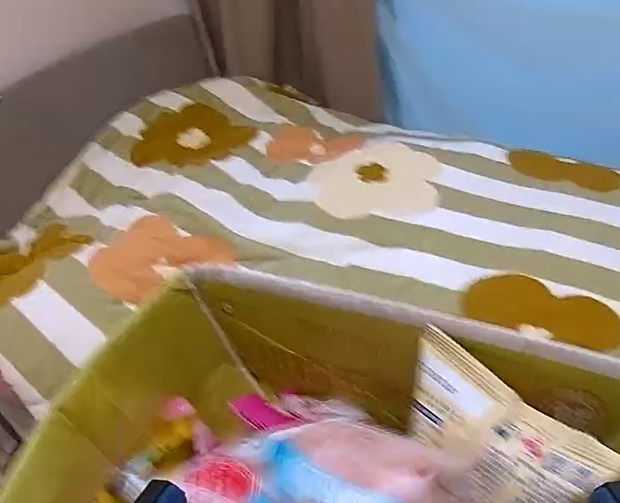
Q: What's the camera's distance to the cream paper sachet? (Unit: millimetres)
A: 184 mm
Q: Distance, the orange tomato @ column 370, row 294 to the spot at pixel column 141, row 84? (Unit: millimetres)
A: I don't see any orange tomato in this image.
